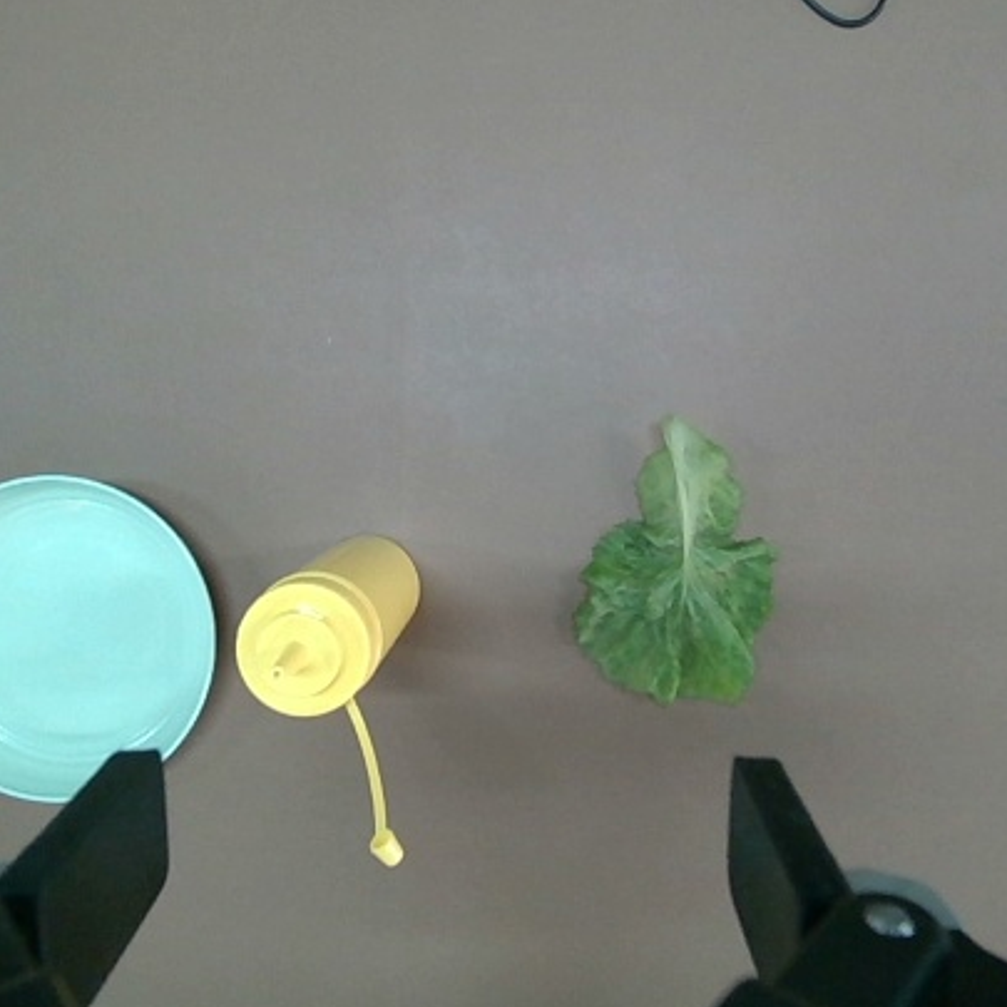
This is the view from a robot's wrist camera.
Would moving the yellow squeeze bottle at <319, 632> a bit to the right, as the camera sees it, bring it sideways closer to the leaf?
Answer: yes
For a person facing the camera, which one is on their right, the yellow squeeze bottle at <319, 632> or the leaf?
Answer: the yellow squeeze bottle
